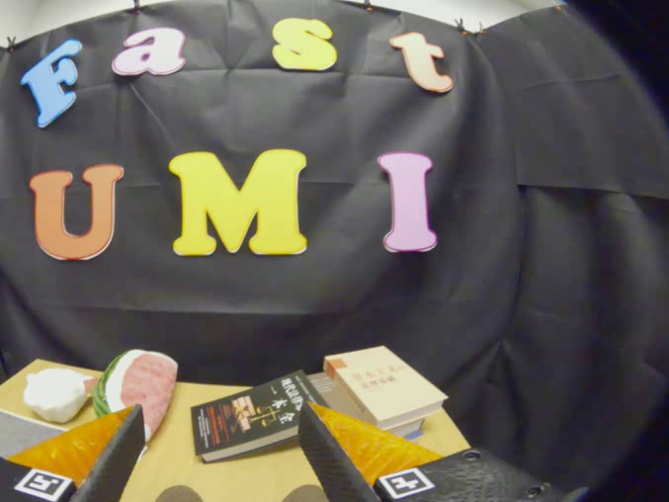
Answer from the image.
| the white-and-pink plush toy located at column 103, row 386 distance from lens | 0.440 meters |
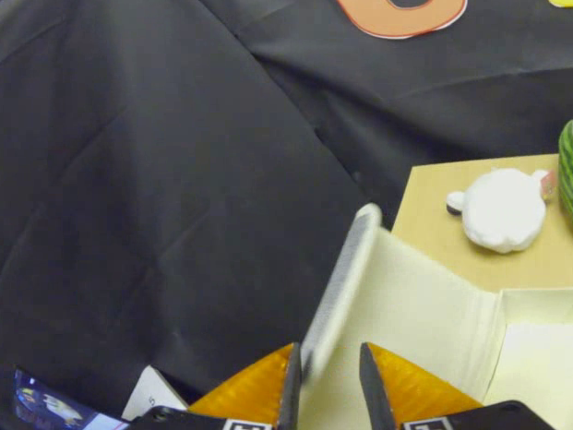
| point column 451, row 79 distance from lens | 0.547 meters |
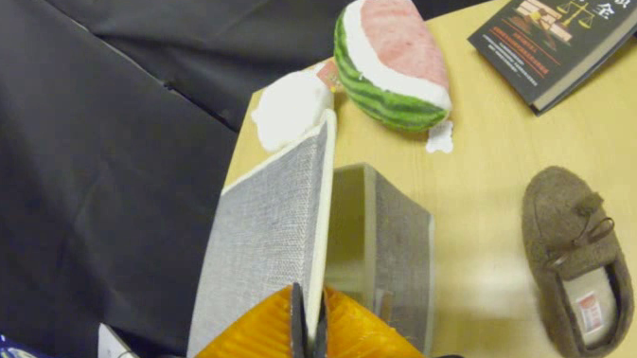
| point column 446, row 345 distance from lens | 0.268 meters |
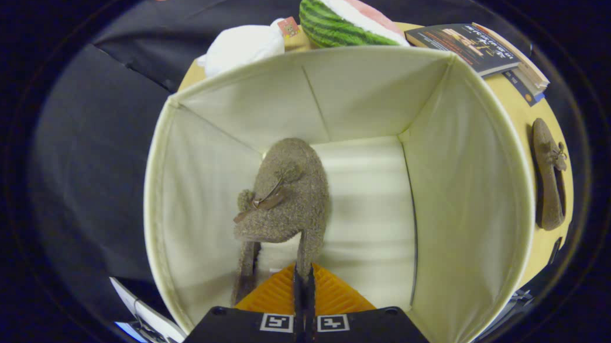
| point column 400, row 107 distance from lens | 0.141 meters |
